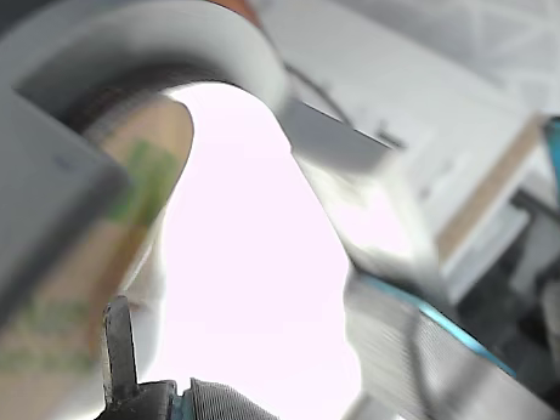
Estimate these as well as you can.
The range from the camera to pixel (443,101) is 1.64 meters.
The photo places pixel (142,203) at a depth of 0.11 meters.
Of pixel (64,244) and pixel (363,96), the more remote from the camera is pixel (363,96).
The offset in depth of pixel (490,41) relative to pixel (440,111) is 0.39 meters.
